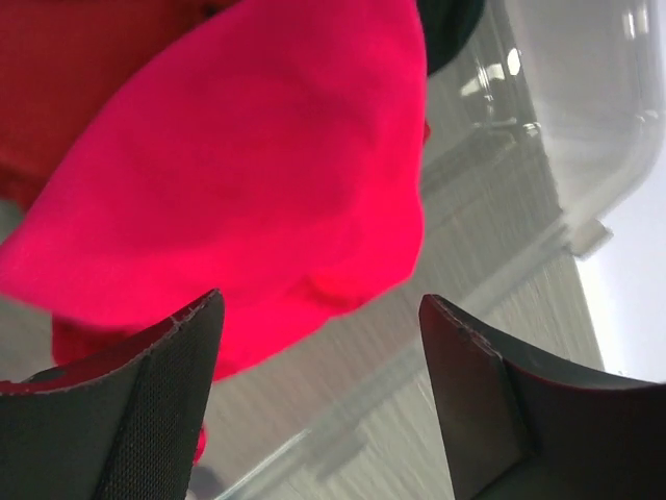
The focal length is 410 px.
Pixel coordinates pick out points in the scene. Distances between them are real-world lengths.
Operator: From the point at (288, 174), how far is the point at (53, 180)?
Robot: 9.5 centimetres
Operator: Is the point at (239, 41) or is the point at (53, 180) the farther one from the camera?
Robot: The point at (53, 180)
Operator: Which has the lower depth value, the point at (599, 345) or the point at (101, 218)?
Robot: The point at (101, 218)
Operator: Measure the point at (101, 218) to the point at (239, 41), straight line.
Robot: 9.2 centimetres
